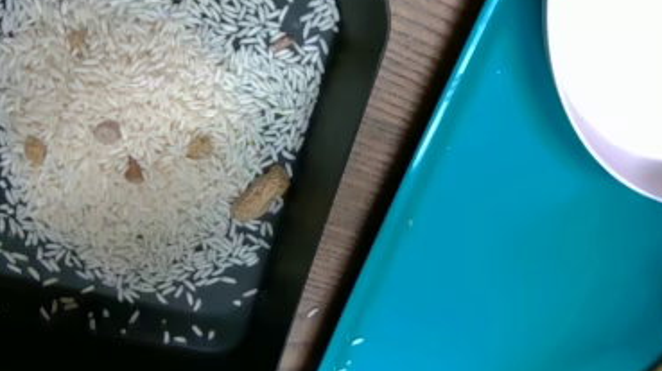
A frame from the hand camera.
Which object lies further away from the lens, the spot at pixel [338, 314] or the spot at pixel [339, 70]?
The spot at pixel [338, 314].
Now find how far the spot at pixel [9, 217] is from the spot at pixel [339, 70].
14.4 centimeters.
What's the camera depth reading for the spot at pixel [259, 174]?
24.1 centimeters.
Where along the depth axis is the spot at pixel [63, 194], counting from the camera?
22.8 centimeters.
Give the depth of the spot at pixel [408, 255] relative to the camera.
26.5 centimeters.
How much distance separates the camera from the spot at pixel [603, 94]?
25.5 centimeters.
